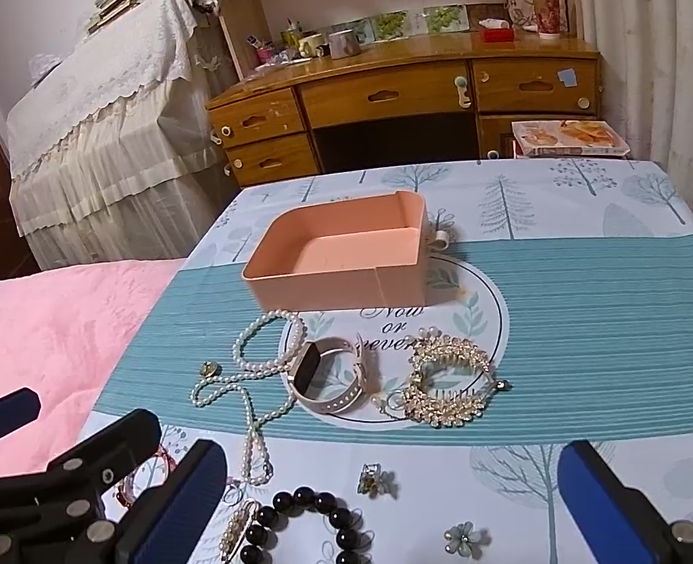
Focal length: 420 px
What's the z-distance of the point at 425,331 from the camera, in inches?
13.1

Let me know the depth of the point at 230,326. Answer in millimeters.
419

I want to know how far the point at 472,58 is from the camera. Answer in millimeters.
924

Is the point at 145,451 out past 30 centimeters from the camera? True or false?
false

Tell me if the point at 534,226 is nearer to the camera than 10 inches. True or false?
false

